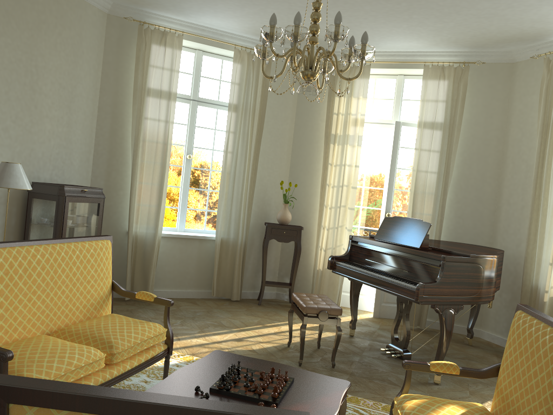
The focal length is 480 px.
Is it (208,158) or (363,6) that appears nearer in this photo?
(363,6)

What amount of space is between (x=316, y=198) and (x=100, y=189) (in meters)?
2.97

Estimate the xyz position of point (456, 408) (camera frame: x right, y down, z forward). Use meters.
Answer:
(0.87, 0.98, 2.32)

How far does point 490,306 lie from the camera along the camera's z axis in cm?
535

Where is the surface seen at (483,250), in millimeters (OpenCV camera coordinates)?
(2115, 444, 4892)

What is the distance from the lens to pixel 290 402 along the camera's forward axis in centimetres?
240

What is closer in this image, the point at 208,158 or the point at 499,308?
the point at 499,308

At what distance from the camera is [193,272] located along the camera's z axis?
6.51 m

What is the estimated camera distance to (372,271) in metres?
4.89

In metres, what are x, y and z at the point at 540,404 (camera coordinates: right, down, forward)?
(1.13, 0.84, 2.04)

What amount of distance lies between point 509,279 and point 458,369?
3710 mm

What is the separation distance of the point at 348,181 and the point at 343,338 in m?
2.18

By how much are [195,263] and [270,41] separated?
14.1 ft

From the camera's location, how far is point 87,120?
572 centimetres

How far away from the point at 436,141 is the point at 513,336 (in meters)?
4.11

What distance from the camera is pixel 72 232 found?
4942 millimetres

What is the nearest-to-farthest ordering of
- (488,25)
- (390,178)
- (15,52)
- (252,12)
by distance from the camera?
(15,52)
(488,25)
(252,12)
(390,178)

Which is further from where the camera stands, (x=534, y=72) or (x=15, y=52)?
(x=534, y=72)

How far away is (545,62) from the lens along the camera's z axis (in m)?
5.41

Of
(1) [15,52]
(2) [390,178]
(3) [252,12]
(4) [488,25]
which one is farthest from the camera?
(2) [390,178]

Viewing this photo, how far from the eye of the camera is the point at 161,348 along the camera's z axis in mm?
3273

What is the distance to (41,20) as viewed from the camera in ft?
16.3

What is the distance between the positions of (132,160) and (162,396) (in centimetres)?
526
